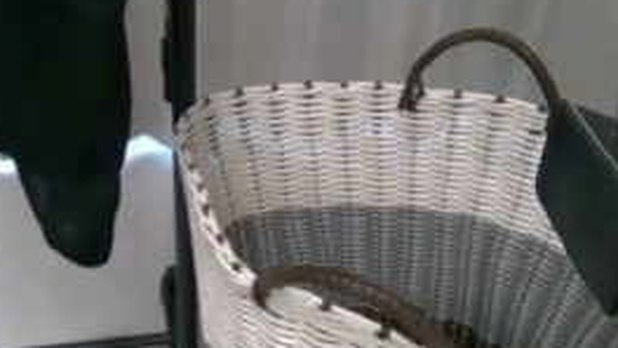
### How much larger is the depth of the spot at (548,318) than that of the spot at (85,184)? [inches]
approximately 4 inches

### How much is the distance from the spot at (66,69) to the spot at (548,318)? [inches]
approximately 21 inches

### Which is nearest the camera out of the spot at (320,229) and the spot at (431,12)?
the spot at (320,229)

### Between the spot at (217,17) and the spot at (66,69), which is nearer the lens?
the spot at (66,69)

